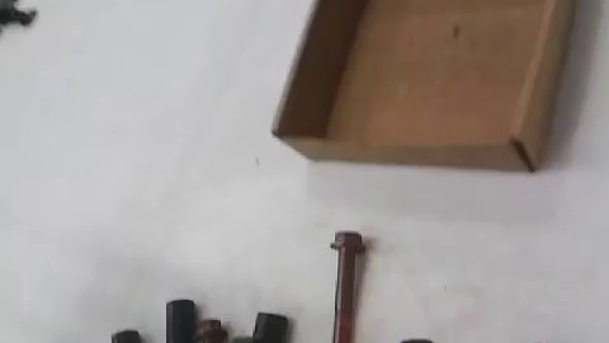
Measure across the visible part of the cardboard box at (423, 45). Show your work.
Actual span: about 15.7 cm
Edge pixels: (303, 39), (564, 53)
Span in the image = sqrt((564 - 303)^2 + (53 - 39)^2) = 261 px
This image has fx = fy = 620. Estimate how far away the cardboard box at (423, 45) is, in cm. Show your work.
Depth = focal length * actual span / span in the image = 620 * 15.7 / 261 = 37.3 cm
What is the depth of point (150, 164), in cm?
49.0
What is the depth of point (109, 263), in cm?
47.0
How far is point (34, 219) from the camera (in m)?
0.547
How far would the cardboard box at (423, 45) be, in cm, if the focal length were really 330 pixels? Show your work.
Depth = focal length * actual span / span in the image = 330 * 15.7 / 261 = 19.9 cm
